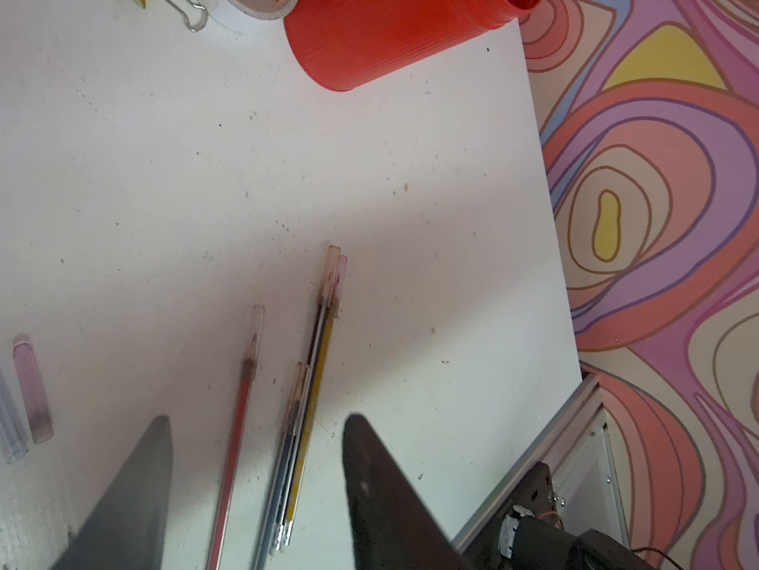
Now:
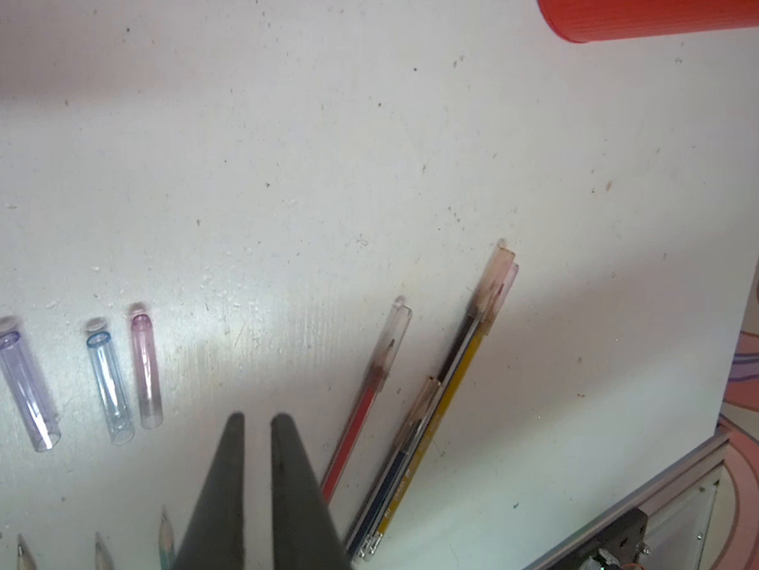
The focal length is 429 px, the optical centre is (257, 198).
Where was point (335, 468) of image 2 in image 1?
[230, 464]
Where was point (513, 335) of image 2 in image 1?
[365, 317]
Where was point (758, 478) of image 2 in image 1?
[628, 409]
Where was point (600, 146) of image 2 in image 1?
[388, 159]
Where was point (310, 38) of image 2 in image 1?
[130, 114]
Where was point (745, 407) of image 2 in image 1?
[595, 350]
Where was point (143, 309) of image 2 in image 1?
[24, 339]
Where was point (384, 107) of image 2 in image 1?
[202, 154]
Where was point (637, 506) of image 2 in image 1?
[540, 460]
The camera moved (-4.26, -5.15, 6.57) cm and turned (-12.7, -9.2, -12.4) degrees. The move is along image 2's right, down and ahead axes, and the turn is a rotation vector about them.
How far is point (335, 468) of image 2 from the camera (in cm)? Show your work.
Same point in image 1: (230, 464)
Lens distortion: small, but non-square pixels can throw off triangulation
Depth ≈ 24.9 cm
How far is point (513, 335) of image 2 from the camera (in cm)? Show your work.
Same point in image 1: (365, 317)
Lens distortion: small, but non-square pixels can throw off triangulation
Depth ≈ 30.3 cm
